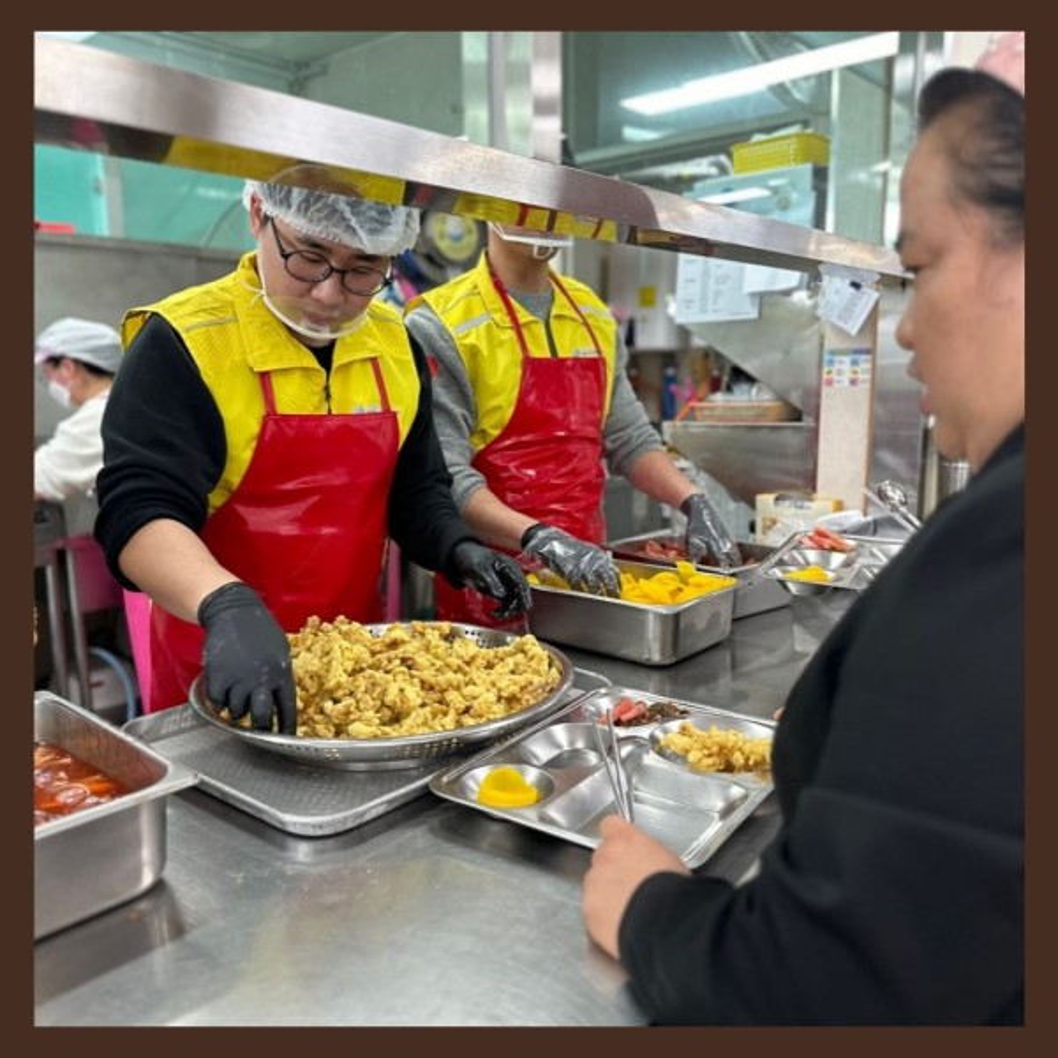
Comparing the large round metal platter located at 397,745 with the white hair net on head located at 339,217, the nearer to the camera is the large round metal platter.
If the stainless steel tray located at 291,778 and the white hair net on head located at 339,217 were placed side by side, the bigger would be the stainless steel tray.
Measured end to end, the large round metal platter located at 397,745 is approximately 44 centimeters.
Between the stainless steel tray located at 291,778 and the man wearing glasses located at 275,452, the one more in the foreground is the stainless steel tray.
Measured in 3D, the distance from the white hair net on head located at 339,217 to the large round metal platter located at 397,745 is 75 centimeters.
